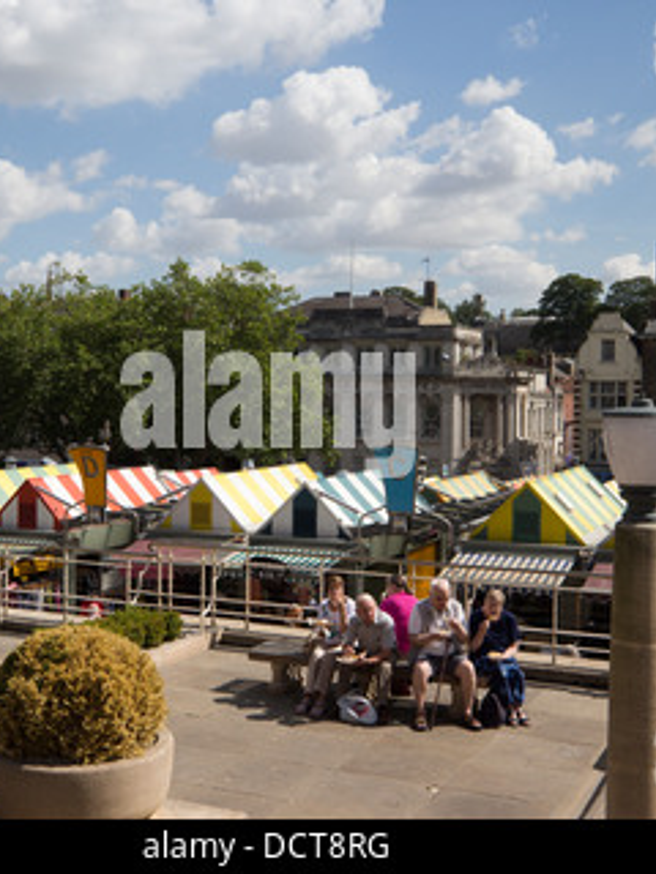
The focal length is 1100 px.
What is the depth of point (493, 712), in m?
10.56
